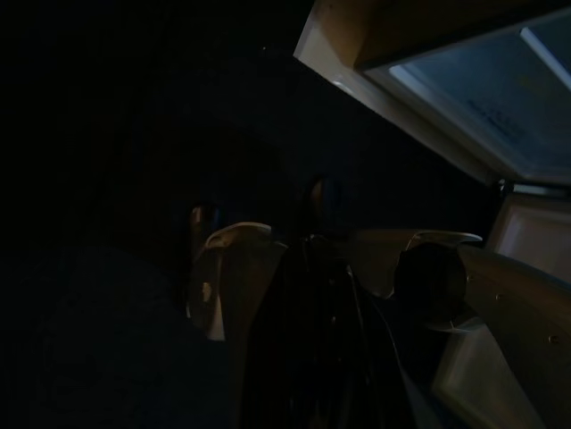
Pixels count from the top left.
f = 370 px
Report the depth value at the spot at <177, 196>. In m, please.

0.581

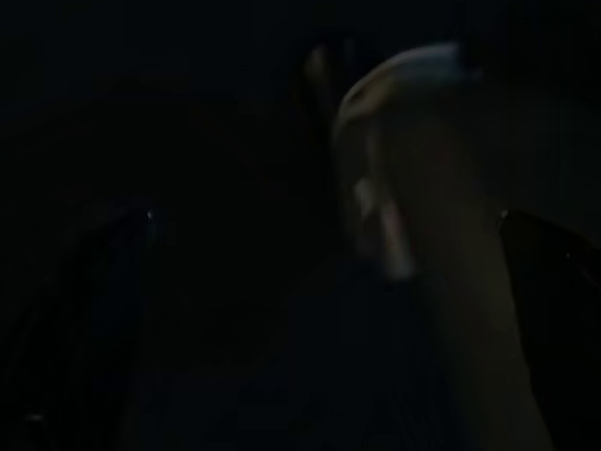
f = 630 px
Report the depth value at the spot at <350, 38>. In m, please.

0.581

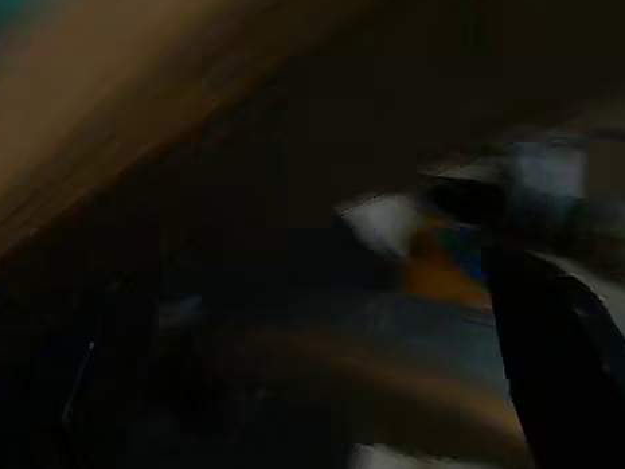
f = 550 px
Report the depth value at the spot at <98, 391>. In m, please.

0.078

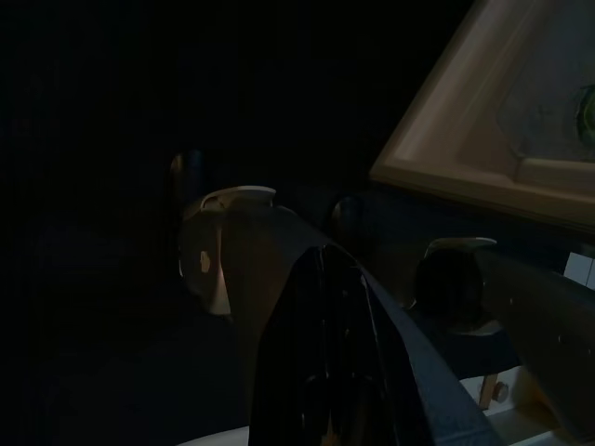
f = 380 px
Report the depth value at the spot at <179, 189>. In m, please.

0.566

